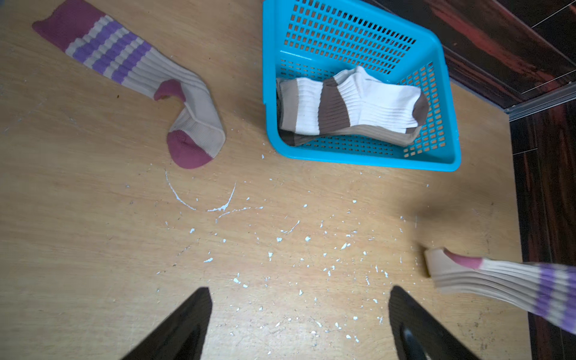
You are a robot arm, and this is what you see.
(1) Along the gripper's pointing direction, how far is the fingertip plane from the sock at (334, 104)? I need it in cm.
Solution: about 30.2 cm
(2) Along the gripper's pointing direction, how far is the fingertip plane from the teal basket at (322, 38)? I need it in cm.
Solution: about 38.2 cm
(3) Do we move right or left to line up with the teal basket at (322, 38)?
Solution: right
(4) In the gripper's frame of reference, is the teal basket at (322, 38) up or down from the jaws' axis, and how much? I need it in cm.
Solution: 14.0 cm up
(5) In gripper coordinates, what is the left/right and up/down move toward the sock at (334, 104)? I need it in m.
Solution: 0.073 m to the right, 0.042 m up
